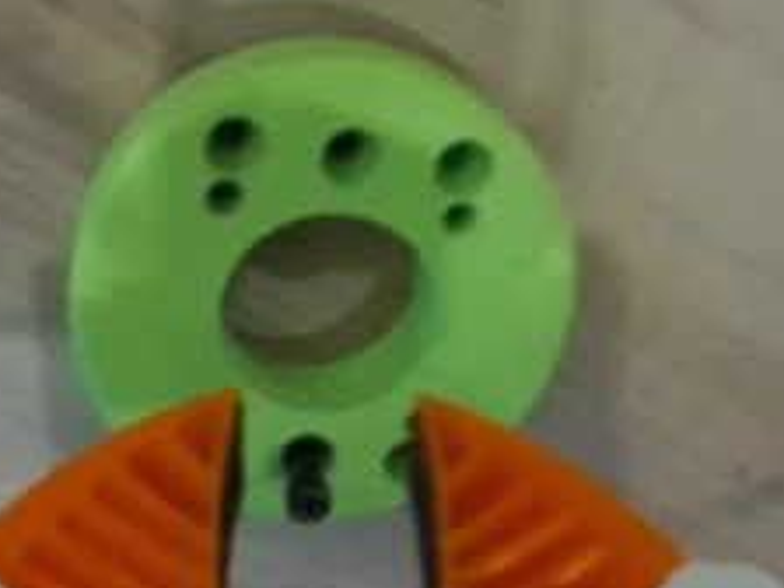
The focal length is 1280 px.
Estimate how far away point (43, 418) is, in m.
0.249
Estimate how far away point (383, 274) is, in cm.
24.1
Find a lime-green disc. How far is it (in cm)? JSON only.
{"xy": [316, 127], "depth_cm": 20.6}
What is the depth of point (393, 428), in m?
0.234
